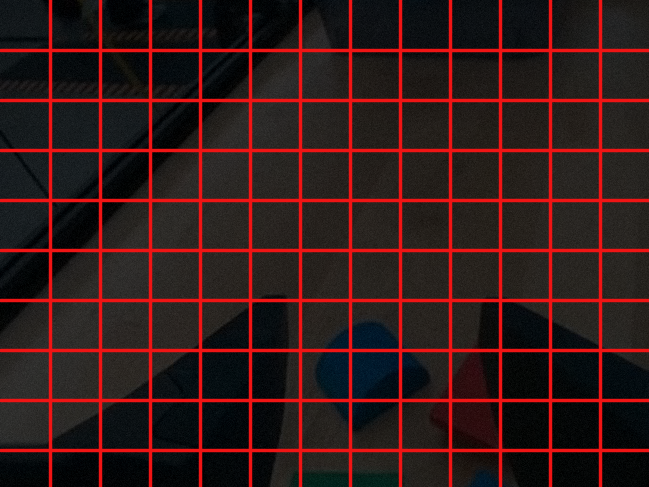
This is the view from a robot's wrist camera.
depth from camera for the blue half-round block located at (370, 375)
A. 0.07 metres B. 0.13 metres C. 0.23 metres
C
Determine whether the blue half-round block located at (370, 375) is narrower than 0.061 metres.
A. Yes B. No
A
